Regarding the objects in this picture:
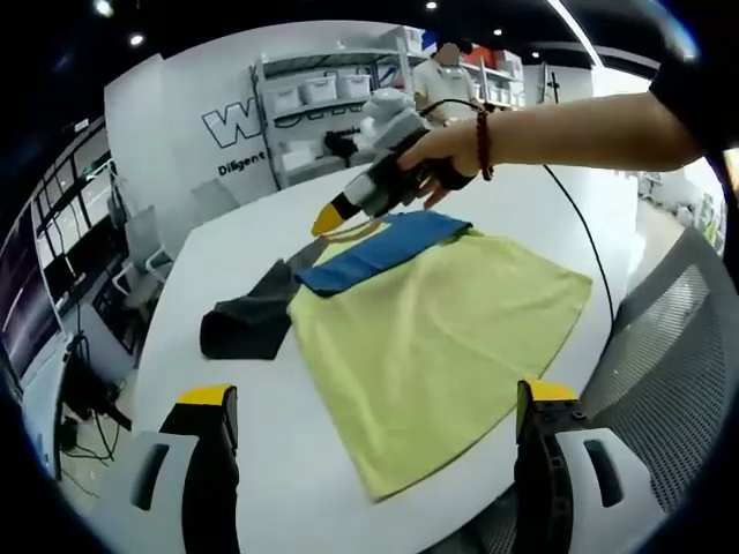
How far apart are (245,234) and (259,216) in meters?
0.15

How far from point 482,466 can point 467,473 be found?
1.3 centimetres

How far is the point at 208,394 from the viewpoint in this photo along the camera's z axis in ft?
0.26

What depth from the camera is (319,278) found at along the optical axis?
0.37 metres

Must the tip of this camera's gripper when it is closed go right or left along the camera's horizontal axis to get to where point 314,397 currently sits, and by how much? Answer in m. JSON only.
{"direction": "left", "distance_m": 0.057}

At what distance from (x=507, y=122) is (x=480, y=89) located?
375.5 centimetres

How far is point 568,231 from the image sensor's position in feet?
1.24

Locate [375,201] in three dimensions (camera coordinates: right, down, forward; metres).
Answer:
(0.001, -0.089, 0.280)

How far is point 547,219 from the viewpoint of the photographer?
42.9cm

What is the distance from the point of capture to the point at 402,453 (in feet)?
0.52

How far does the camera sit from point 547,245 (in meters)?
0.35

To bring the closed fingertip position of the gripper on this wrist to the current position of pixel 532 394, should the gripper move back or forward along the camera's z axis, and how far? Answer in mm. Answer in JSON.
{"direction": "back", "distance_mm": 46}

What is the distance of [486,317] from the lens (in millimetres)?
259

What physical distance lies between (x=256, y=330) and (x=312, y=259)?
0.577 feet

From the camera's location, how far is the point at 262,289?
0.37 metres

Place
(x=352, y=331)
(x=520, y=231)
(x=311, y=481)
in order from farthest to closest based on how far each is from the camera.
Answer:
(x=520, y=231) → (x=352, y=331) → (x=311, y=481)

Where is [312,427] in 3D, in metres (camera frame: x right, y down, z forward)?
(-0.057, 0.138, 0.188)

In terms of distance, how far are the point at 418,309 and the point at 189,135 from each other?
8.964 ft

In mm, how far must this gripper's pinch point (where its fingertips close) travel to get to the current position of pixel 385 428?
96

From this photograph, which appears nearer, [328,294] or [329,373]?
[329,373]

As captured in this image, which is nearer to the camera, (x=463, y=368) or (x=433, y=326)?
(x=463, y=368)

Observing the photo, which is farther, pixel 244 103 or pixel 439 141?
pixel 244 103

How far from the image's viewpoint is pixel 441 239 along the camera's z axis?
41.1 cm

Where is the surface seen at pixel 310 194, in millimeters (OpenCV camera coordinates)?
(-241, -306, 852)

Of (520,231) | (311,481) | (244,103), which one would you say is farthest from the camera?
(244,103)

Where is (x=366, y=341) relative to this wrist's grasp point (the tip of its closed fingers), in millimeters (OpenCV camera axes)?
(-7, 20, 140)

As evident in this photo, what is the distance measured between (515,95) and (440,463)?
5176 millimetres
